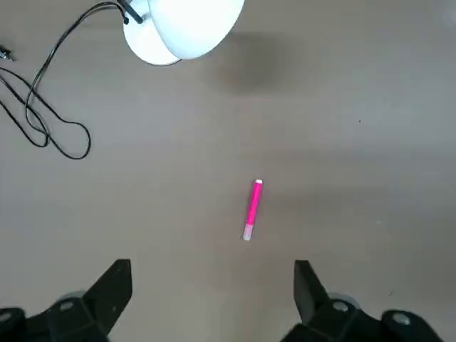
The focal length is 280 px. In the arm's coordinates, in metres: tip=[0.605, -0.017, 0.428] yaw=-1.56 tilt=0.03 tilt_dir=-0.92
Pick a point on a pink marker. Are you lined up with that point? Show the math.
Pink marker: at (258, 183)
Where the gripper would land: (223, 177)
Error right in the image ≈ 0.074 m
Error up in the image ≈ -0.012 m
Image right, in the arm's axes = (cos(yaw), sin(yaw)) = (cos(-1.56), sin(-1.56)) = (0.011, -1.000)
Image up, in the arm's axes = (-sin(yaw), cos(yaw)) = (1.000, 0.011)
Move = error right * image right + error up * image up = 0.074 * (0.011, -1.000) + (-0.012) * (1.000, 0.011) = (-0.011, -0.074) m
Goal = tip + move = (0.605, -0.017) + (-0.011, -0.074) = (0.594, -0.091) m
Length of the move = sqrt((-0.011)^2 + (-0.074)^2) = 0.075 m
Lined up (within 0.02 m)? 0.075 >= 0.02, so no
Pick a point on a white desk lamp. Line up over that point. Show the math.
White desk lamp: at (178, 30)
Where the gripper would land: (223, 177)
Error right in the image ≈ -0.042 m
Error up in the image ≈ 0.185 m
Image right, in the arm's axes = (cos(yaw), sin(yaw)) = (cos(-1.56), sin(-1.56)) = (0.011, -1.000)
Image up, in the arm's axes = (-sin(yaw), cos(yaw)) = (1.000, 0.011)
Move = error right * image right + error up * image up = -0.042 * (0.011, -1.000) + 0.185 * (1.000, 0.011) = (0.185, 0.044) m
Goal = tip + move = (0.605, -0.017) + (0.185, 0.044) = (0.790, 0.027) m
Length of the move = sqrt(0.185^2 + 0.044^2) = 0.190 m
Lined up before the move (within 0.02 m)? 0.190 >= 0.02, so no
